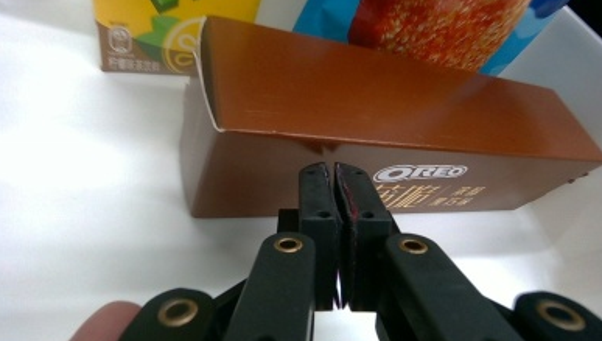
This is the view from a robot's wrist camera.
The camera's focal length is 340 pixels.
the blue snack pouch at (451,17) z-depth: 0.129 m
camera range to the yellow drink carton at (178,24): 0.139 m
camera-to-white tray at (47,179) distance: 0.113 m
